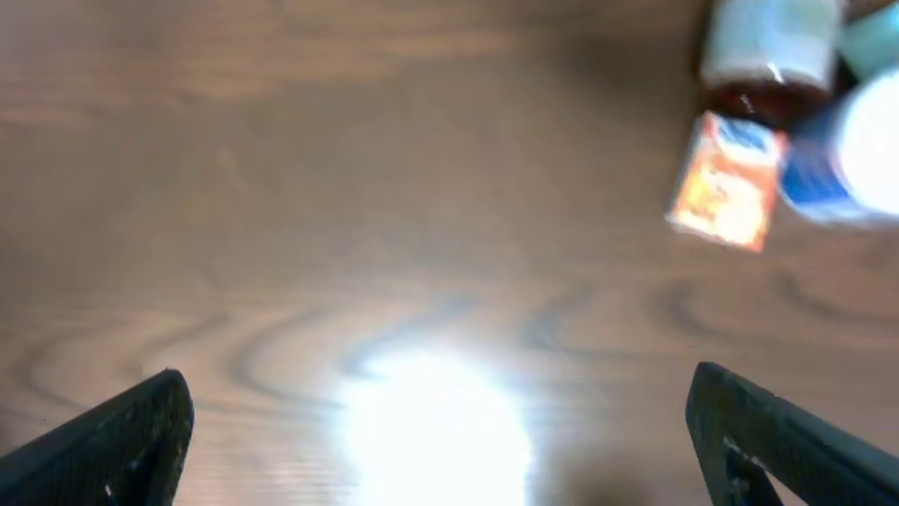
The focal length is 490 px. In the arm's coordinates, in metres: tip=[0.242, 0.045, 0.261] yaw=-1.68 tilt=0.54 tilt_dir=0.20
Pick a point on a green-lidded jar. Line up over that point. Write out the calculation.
Green-lidded jar: pixel (779, 3)
Spot straight below the gripper: (497, 311)
Error right in the picture ≈ 0.162 m
Error up in the picture ≈ 0.181 m
Picture right, in the arm's axes = (cos(yaw), sin(yaw)) = (cos(-1.68), sin(-1.68)) = (-0.109, -0.994)
Picture up, in the arm's axes = (-sin(yaw), cos(yaw)) = (0.994, -0.109)
Move = error right * picture right + error up * picture up = 0.162 * (-0.109, -0.994) + 0.181 * (0.994, -0.109) = (0.162, -0.181) m
Target = tip + move = (0.242, 0.045) + (0.162, -0.181) = (0.404, -0.136) m
Distance to move = sqrt(0.162^2 + (-0.181)^2) = 0.243 m
Already lined up (within 0.02 m)? 0.243 >= 0.02, so no
